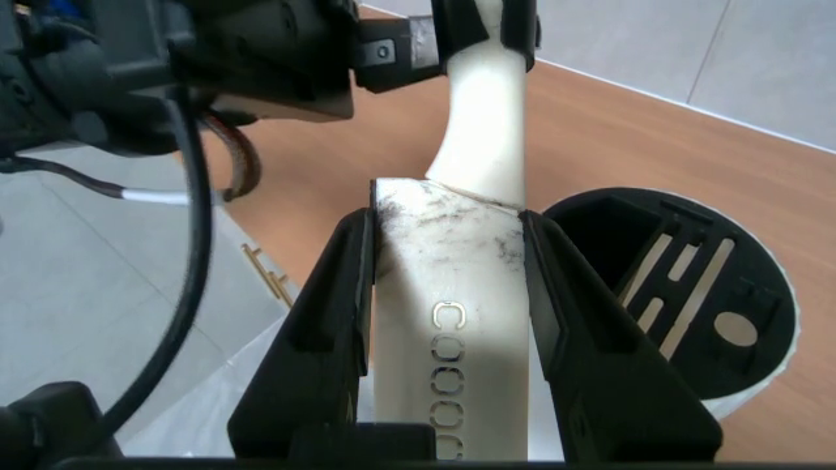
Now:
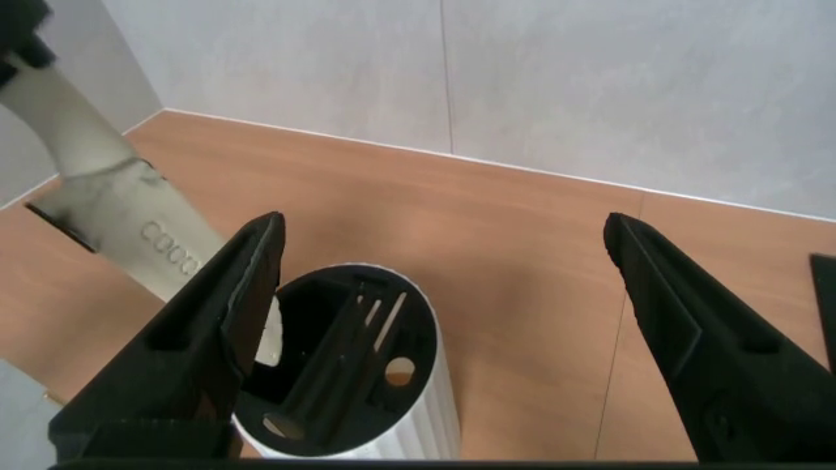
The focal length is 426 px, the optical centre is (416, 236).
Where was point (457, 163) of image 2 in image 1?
[695, 115]
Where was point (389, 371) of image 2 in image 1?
[720, 323]
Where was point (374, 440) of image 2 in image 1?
[722, 399]
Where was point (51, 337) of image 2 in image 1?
[259, 200]
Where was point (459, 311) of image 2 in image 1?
hidden
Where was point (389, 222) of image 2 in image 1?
[601, 165]
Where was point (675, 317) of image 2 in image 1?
on the gripper
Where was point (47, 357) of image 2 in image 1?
[256, 216]
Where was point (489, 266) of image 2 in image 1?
hidden
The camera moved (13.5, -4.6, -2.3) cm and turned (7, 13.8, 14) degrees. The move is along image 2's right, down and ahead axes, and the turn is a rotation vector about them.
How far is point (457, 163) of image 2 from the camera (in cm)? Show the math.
In image 1: (695, 115)
Lens distortion: small
With the camera's turn undone = (695, 115) rotated by (-7, -13.8, -14) degrees = (536, 136)
Disparity in x = 536 - 457 = 79 px
Pixels from centre = 536 - 416 = 120 px
Depth = (focal length · move right - pixels from centre · move ahead) / disparity = (426 · 13.5 - 120 · (-2.3)) / 79 = (5751 - (-276)) / 79 = 6027 / 79 = 76.3 cm
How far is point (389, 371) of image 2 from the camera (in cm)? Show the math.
In image 1: (720, 323)
Lens distortion: small
With the camera's turn undone = (720, 323) rotated by (-7, -13.8, -14) degrees = (607, 306)
Disparity in x = 607 - 389 = 218 px
Pixels from centre = 607 - 416 = 191 px
Depth = (focal length · move right - pixels from centre · move ahead) / disparity = (426 · 13.5 - 191 · (-2.3)) / 218 = (5751 - (-439.3)) / 218 = 6190.3 / 218 = 28.4 cm
